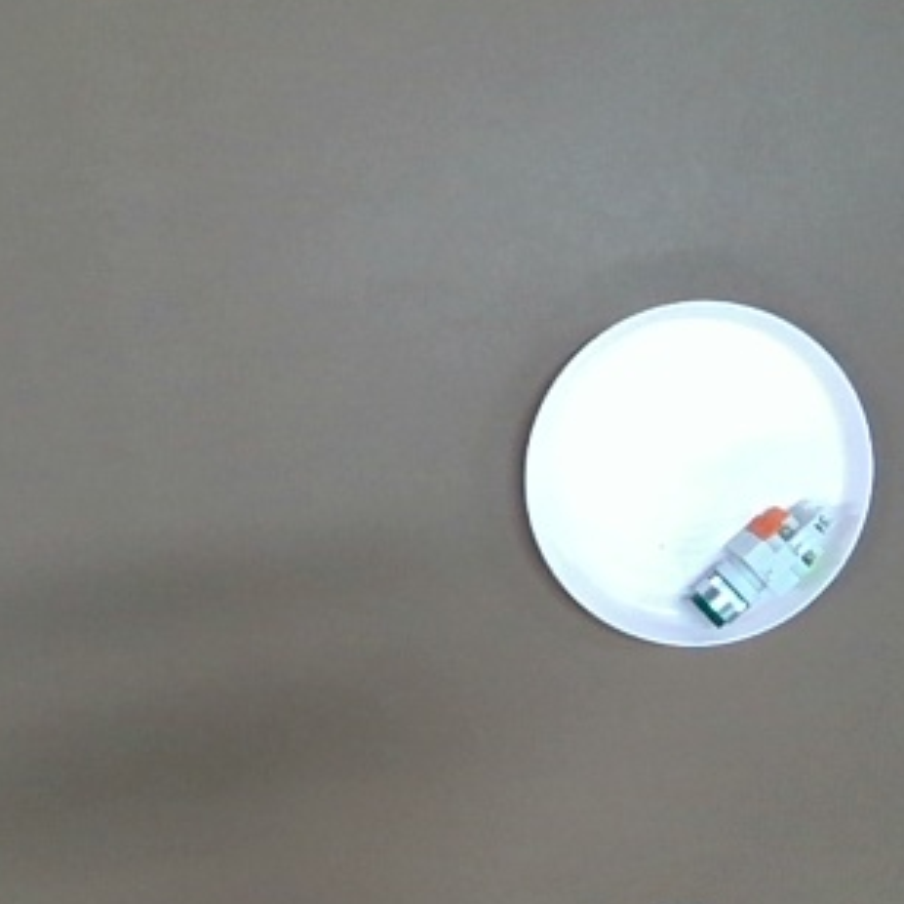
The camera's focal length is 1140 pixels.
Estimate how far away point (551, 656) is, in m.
0.63
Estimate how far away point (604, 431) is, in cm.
61.0
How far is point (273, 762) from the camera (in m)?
0.65
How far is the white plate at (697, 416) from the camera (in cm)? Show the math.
Real size ≈ 18.3 cm
Edge pixels: (528, 473), (873, 473)
Size in pixels = 873 - 528 = 345 px
Distance = focal length × real size / size in pixels = 1140 × 18.3 / 345 = 60.5 cm
